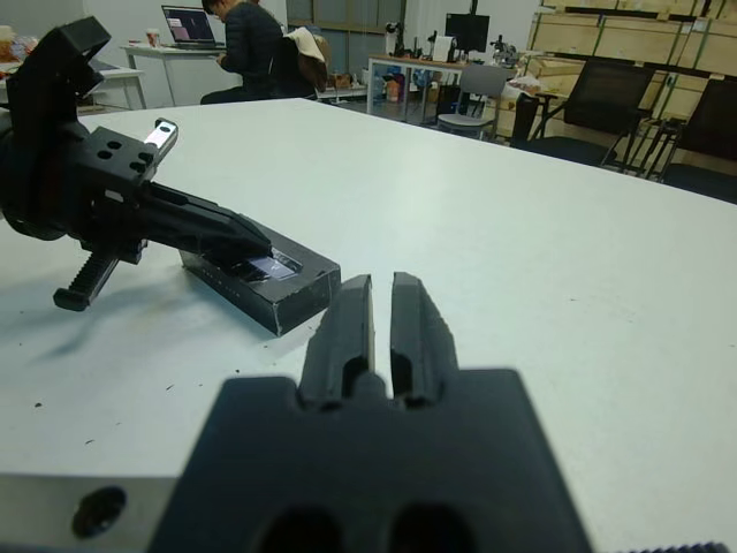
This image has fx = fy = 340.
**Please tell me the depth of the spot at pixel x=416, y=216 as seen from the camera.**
about 0.356 m

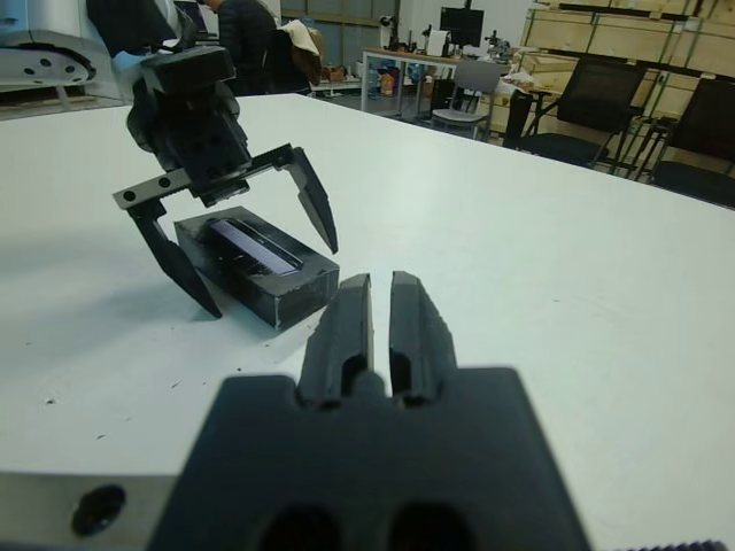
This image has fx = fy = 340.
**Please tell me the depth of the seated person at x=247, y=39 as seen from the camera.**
about 1.696 m

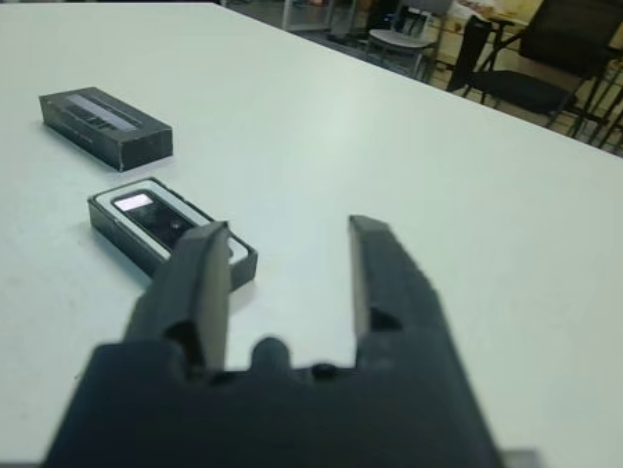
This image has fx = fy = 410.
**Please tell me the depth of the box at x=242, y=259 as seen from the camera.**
about 0.231 m

